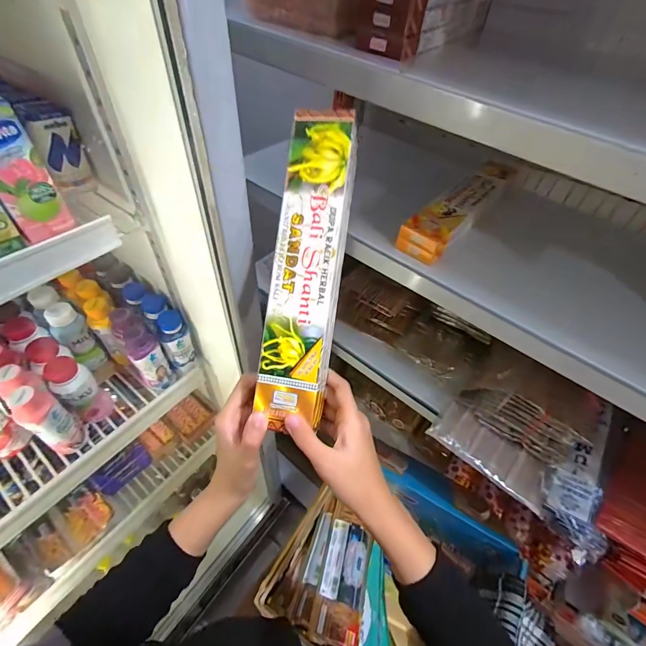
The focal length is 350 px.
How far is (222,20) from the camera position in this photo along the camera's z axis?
243mm

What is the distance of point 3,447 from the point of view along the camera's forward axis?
538 millimetres

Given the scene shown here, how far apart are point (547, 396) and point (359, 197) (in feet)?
2.003

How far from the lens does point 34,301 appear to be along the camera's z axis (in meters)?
0.595

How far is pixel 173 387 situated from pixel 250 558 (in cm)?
75.2

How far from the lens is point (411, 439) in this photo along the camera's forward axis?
33.73 inches

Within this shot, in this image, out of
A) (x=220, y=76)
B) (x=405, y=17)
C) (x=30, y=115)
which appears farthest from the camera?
(x=30, y=115)

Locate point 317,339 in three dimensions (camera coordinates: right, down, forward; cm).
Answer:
(-0.5, 1.5, 30.7)

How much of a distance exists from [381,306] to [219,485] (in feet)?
1.390

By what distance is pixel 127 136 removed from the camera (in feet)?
1.236

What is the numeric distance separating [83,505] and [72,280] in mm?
475

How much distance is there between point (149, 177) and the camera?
0.411 m

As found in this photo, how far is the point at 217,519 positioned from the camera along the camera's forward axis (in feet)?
1.116

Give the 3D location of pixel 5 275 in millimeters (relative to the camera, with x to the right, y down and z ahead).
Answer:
(-304, -45, 334)

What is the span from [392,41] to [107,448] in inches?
26.71

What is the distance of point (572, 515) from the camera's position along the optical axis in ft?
1.549

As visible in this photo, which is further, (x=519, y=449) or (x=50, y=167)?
(x=519, y=449)

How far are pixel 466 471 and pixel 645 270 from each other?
0.542m

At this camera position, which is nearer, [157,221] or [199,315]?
[157,221]

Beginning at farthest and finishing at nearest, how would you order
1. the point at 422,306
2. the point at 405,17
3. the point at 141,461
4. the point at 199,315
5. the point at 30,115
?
the point at 141,461
the point at 422,306
the point at 199,315
the point at 30,115
the point at 405,17

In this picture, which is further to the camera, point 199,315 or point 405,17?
point 199,315

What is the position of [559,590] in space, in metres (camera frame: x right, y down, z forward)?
(0.483, 0.545, 0.710)

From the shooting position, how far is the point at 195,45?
0.237 meters
